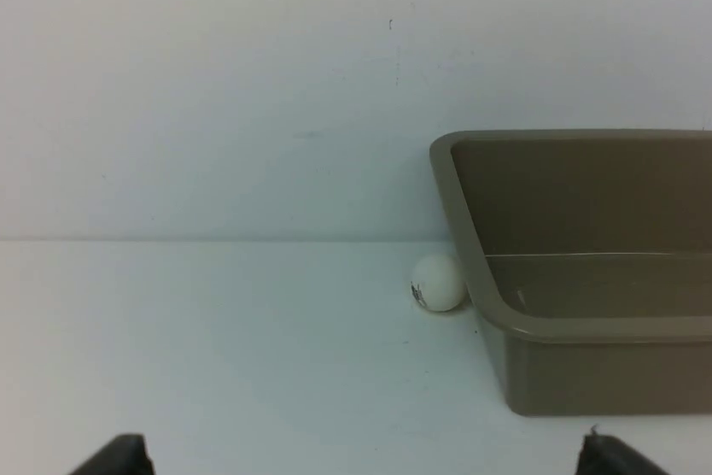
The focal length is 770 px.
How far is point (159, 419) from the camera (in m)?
0.446
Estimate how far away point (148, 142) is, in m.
0.547
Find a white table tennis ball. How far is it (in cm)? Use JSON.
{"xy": [436, 273], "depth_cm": 51.8}
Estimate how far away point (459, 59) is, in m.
0.524
